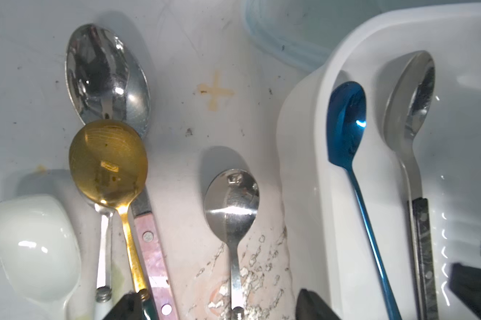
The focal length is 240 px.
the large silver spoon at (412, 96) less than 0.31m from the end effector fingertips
Yes

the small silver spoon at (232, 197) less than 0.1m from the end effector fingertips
Yes

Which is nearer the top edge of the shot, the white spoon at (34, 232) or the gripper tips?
The white spoon at (34, 232)

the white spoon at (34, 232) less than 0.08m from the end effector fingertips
No

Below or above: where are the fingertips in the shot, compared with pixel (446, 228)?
Below

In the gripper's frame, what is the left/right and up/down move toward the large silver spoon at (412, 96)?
Right: 0.122m; up: 0.048m

